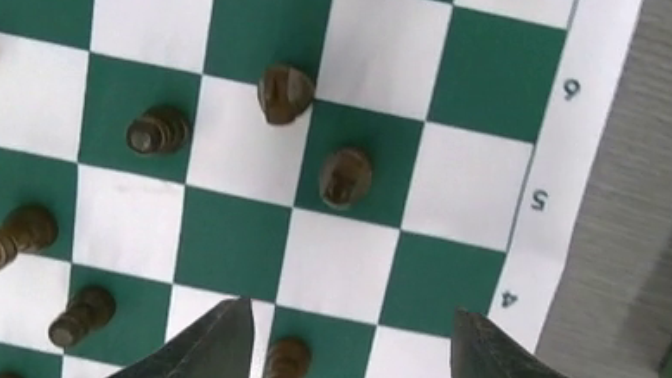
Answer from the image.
Prompt: How far sideways must you move the gripper to be aligned with the dark brown pawn at (30, 230)?
[A] 10.7cm right
[B] 10.7cm left
Response: [B]

Prompt: Am I, at my fingertips, closer than 5.5cm to the board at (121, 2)?
[A] No
[B] Yes
Response: [A]

Prompt: how far ahead of the gripper tips is the dark brown pawn at (30, 230) along its axis
[A] 9.7cm
[B] 6.3cm
Response: [B]

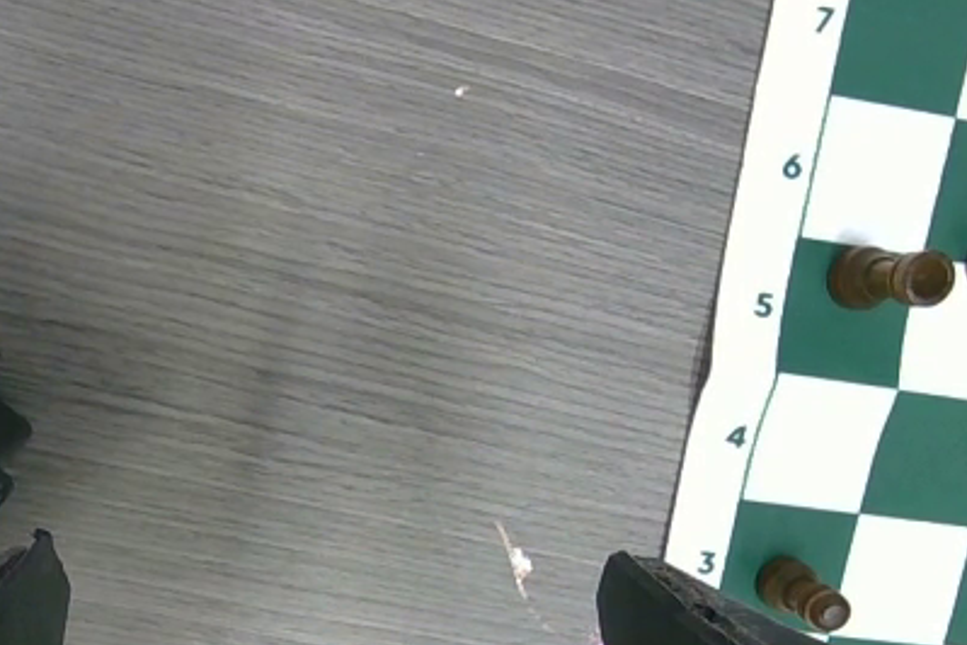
Prompt: How far sideways must you move the gripper to be aligned with the board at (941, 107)?
[A] 16.0cm left
[B] 16.0cm right
Response: [B]

Prompt: how far ahead of the gripper tips is the board along its axis
[A] 6.3cm
[B] 9.7cm
[C] 15.0cm
[D] 23.1cm
Response: [C]

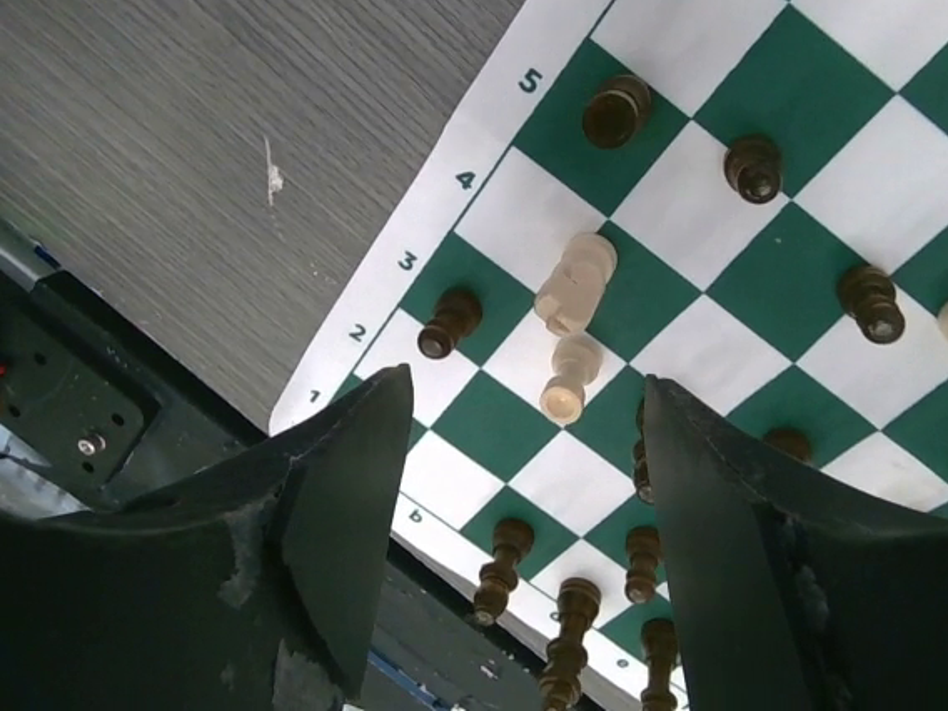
Prompt: How far sideways must you move the gripper to be aligned with the board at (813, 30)?
[A] 7.3cm right
[B] 7.3cm left
Response: [A]

Prompt: how far ahead of the gripper tips is the board along its axis
[A] 8.0cm
[B] 3.6cm
Response: [A]

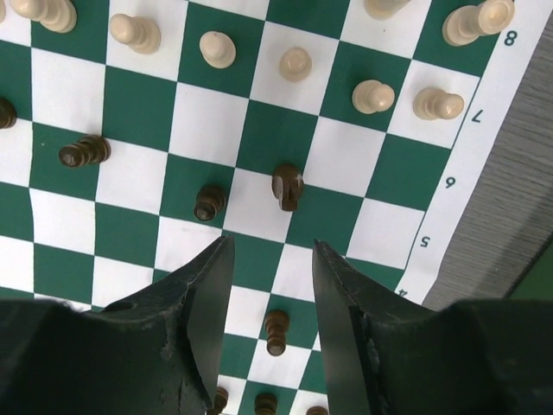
Prompt: How far sideways must you move the gripper to be aligned with the dark brown pawn at (91, 150)?
[A] 9.1cm left
[B] 9.1cm right
Response: [A]

Prompt: how far ahead of the gripper tips is the board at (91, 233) along its axis
[A] 3.3cm
[B] 0.7cm
[C] 1.5cm
Response: [A]

